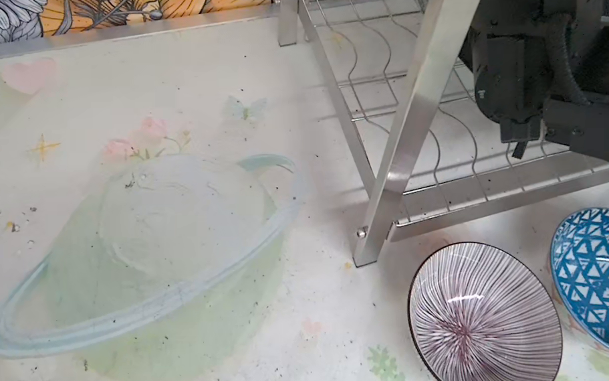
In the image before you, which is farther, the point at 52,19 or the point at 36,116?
the point at 52,19

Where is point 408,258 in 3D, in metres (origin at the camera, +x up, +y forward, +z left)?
(-0.056, 0.406, -0.096)

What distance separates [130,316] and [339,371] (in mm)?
172

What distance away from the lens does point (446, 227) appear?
42.1 centimetres

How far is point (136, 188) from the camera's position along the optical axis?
42.9 centimetres

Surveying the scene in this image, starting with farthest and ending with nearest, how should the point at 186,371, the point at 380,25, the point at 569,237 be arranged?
the point at 380,25
the point at 569,237
the point at 186,371

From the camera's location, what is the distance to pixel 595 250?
0.39m

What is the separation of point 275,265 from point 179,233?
0.09 m

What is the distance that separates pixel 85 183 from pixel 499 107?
362mm

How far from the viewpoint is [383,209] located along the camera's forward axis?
320mm

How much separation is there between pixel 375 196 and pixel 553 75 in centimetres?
13.1

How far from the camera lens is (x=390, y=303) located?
386 mm

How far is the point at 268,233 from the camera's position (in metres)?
0.41

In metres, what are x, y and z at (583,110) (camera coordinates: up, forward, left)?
(0.040, 0.232, -0.151)

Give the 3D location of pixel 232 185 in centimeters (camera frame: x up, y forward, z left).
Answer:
(0.5, 43.5, 6.7)

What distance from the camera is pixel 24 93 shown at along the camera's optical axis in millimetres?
478

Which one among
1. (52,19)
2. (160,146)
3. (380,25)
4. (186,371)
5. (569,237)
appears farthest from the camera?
(52,19)

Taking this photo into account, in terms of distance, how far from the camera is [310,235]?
0.41 m

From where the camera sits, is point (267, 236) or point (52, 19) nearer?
point (267, 236)

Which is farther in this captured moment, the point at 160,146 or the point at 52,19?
the point at 52,19

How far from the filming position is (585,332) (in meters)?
0.33

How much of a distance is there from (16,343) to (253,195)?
0.697 ft

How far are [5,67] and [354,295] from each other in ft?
1.40
